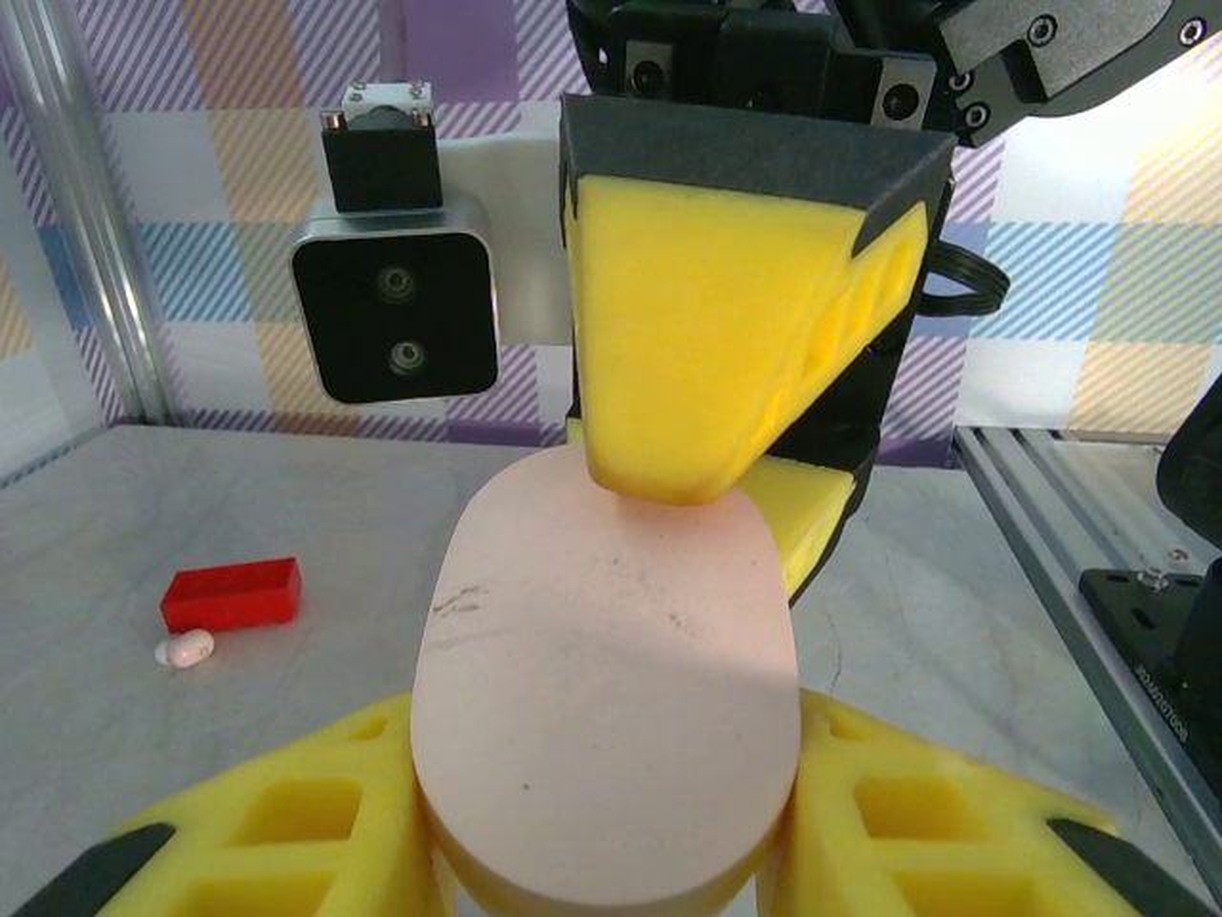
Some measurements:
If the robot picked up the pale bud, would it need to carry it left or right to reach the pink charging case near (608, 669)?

right

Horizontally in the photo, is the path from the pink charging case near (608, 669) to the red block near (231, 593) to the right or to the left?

left

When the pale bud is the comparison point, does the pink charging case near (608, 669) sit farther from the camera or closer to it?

closer

